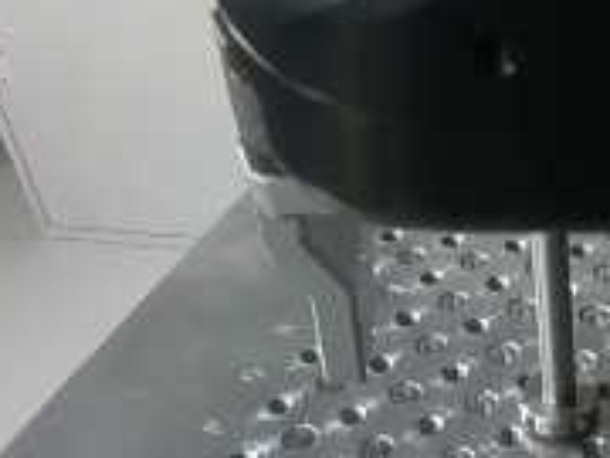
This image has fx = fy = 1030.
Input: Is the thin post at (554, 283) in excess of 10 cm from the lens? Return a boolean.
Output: True
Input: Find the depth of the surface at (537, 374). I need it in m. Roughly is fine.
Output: 0.25 m
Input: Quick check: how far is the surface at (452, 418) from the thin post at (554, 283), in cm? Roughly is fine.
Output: 5 cm
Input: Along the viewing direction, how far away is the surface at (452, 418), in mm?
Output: 244 mm
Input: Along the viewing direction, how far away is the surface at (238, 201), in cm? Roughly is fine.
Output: 36 cm
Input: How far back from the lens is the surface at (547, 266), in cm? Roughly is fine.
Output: 21 cm
